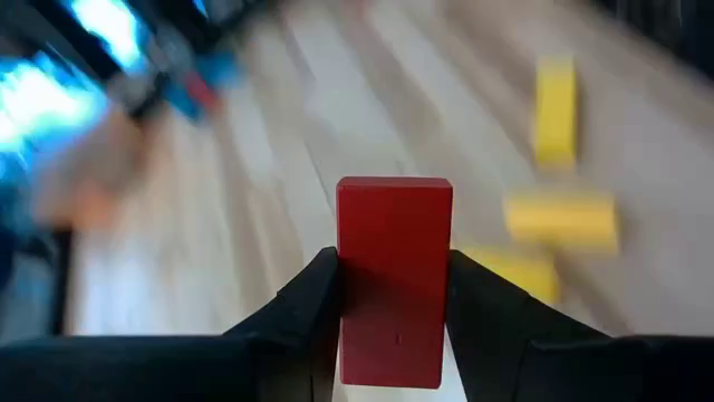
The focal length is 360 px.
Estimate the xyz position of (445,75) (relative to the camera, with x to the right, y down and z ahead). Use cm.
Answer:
(8.0, -12.0, 33.7)

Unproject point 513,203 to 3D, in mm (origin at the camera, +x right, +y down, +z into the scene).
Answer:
(100, 0, 235)

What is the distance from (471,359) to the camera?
0.08 m

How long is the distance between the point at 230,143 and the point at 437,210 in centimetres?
43.7

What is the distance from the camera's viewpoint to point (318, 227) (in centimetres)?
34.8

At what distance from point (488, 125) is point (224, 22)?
1.540 ft

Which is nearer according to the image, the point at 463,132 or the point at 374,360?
the point at 374,360

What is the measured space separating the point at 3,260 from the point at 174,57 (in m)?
0.45

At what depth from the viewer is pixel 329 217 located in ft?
1.13

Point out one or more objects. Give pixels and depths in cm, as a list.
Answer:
- red block (393,278): 9.5 cm

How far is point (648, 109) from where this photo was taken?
9.43 inches

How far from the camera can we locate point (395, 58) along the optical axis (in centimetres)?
37.7

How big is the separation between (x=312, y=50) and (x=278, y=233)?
240 millimetres

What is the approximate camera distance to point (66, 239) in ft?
1.96

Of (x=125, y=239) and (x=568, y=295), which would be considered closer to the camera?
(x=568, y=295)

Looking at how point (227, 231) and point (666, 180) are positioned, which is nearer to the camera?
point (666, 180)

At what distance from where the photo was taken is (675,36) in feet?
0.75

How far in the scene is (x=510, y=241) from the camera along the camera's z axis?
255mm
